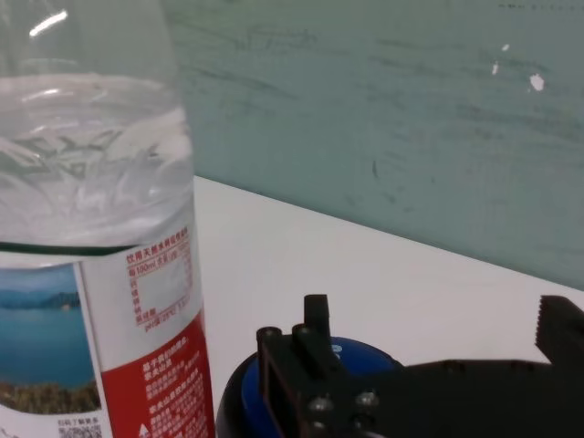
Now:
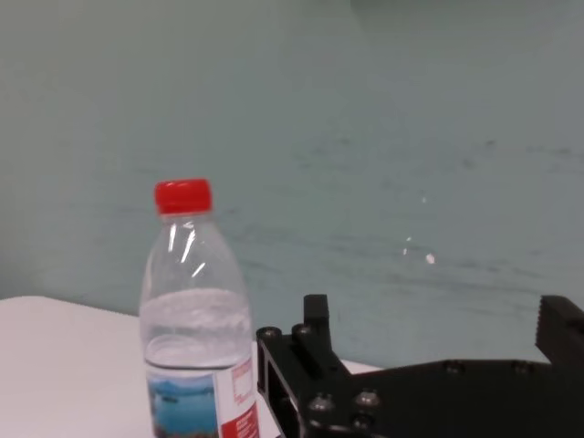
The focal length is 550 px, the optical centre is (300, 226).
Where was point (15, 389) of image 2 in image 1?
out of view
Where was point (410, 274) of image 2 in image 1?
[498, 107]
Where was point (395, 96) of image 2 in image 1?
out of view
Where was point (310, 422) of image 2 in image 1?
on the gripper
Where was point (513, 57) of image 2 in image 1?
out of view
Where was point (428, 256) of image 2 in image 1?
[533, 79]
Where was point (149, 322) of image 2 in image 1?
out of view
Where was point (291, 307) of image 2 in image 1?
[309, 151]
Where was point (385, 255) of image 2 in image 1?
[461, 75]
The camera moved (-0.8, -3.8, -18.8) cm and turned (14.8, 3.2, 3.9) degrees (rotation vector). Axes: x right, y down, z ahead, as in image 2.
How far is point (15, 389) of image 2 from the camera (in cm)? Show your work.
Match in image 1: out of view, so can't triangulate
Estimated depth ≈ 58.0 cm
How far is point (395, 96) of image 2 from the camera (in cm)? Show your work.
Match in image 1: out of view, so can't triangulate
Estimated depth ≈ 52.9 cm
